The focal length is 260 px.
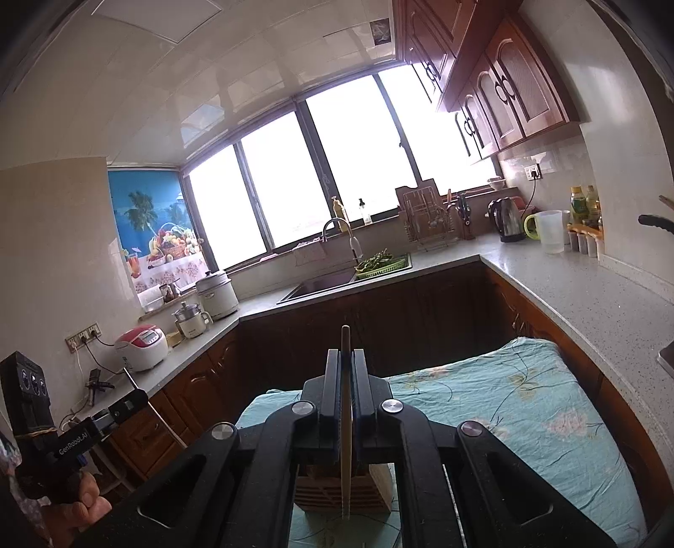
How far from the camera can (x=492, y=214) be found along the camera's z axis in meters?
1.11

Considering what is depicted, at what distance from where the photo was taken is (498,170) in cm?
155.5

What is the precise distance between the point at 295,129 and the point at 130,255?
162.5cm

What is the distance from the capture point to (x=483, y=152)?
46.27 inches

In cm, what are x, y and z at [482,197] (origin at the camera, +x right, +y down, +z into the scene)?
(93.8, -61.4, 146.8)

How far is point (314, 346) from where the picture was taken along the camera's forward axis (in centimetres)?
146.7

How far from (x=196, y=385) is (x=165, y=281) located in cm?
107.1

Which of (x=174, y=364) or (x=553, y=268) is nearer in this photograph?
(x=553, y=268)

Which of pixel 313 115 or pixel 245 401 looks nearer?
pixel 245 401

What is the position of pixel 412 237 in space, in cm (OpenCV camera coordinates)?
(42.7, -31.7, 152.3)

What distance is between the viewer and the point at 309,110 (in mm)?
1730

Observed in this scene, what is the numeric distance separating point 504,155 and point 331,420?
203.4 cm

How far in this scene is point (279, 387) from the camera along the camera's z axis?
1.63 meters

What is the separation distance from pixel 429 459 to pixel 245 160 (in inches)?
94.55

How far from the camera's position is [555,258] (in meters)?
0.72

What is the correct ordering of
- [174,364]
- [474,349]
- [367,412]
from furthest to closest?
[474,349]
[174,364]
[367,412]

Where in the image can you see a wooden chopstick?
(346,379)

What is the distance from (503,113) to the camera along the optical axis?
30.07 inches
